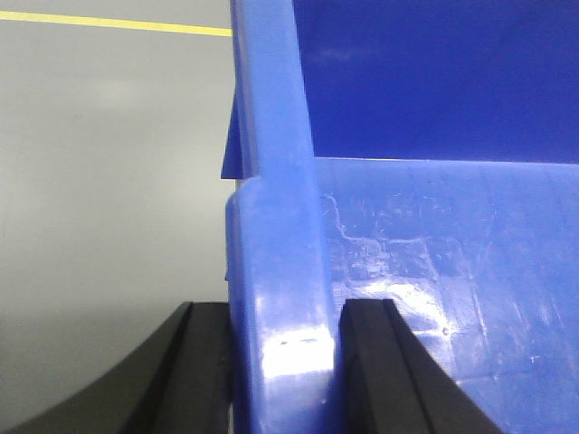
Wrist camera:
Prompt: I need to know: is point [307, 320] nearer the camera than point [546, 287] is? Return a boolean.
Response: true

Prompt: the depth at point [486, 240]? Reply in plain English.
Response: The distance from the camera to point [486, 240] is 32.1 cm.

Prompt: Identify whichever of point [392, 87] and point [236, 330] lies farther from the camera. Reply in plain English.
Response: Between point [236, 330] and point [392, 87], the one that lies farther from the camera is point [392, 87].

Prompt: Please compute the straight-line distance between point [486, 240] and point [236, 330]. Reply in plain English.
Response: The vector from point [486, 240] to point [236, 330] has a length of 27.5 cm.

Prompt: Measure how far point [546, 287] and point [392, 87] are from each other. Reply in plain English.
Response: The estimated distance from point [392, 87] to point [546, 287] is 18.9 cm.

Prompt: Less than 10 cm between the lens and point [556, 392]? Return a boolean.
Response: false

